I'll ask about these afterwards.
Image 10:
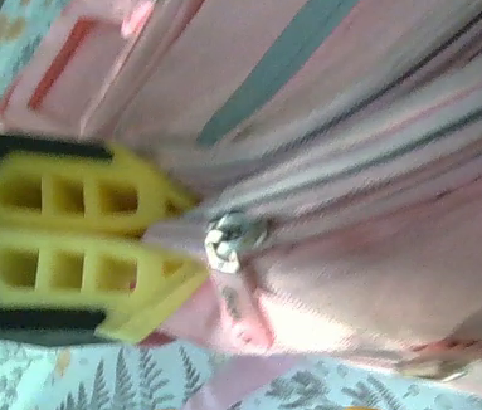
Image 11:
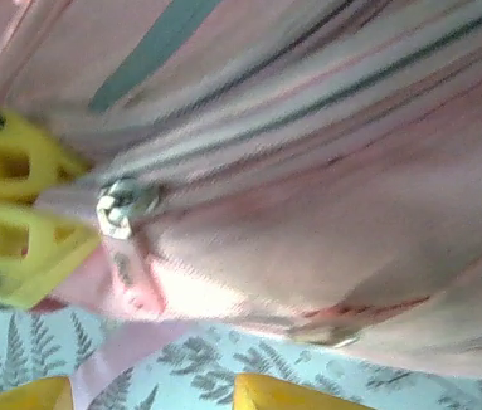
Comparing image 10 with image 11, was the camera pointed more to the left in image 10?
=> Yes.
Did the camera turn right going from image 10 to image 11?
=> Yes.
